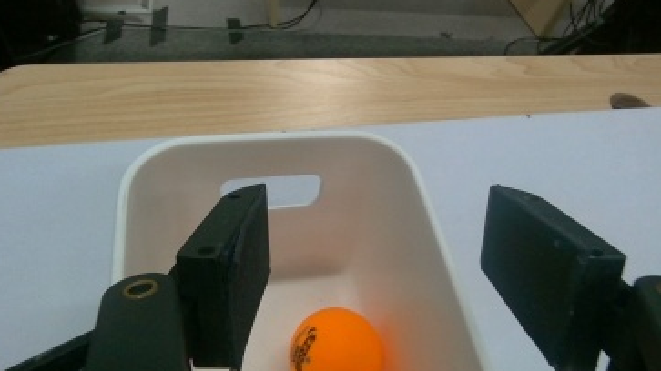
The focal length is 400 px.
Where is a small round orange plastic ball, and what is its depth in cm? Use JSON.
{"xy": [335, 353], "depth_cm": 16.3}
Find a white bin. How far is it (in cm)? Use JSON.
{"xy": [357, 244], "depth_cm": 19.6}
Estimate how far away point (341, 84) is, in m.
0.34
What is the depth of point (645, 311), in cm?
6.2
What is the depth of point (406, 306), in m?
0.15
